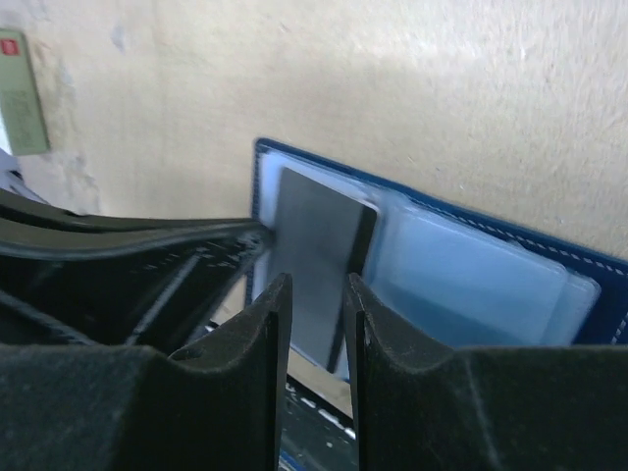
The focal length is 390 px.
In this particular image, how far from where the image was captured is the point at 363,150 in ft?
0.491

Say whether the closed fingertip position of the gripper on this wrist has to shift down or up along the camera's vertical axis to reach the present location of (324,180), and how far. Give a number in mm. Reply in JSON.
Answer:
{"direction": "up", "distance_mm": 41}

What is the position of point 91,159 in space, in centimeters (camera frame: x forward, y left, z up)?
(33.3, 20.0, 7.1)

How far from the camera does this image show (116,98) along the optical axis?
0.883 ft

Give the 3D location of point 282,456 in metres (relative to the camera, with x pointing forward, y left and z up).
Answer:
(0.255, 0.026, -0.144)

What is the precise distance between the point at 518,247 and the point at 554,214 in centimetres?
1.4

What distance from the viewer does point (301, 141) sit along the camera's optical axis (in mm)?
169

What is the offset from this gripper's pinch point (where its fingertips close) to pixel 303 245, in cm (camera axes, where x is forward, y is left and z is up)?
(2.7, 0.7, 1.4)

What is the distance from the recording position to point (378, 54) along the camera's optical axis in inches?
5.26

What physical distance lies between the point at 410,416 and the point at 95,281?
5.15 inches

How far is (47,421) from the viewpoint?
0.031m

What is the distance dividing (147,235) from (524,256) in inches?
5.35

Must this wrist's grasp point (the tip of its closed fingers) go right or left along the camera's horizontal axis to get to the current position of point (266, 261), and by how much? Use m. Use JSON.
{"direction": "left", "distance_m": 0.027}

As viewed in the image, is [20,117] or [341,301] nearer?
[341,301]

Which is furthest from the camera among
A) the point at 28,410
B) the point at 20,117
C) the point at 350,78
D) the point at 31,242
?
the point at 20,117

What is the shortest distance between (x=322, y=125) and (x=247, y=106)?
0.047 m

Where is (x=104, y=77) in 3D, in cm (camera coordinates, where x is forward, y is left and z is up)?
(27.0, 15.3, 11.6)

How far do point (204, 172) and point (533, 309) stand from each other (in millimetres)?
182

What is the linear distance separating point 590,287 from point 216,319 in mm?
225

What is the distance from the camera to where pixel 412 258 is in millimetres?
144

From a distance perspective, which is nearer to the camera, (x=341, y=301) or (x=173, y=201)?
(x=341, y=301)

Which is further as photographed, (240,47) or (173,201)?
(173,201)

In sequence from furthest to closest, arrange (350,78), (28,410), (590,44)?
(350,78) > (590,44) > (28,410)

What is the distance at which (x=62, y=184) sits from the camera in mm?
408

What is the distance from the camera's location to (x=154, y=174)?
0.265 meters

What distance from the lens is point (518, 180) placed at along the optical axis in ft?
0.382

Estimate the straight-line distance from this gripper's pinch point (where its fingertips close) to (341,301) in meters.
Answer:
0.028
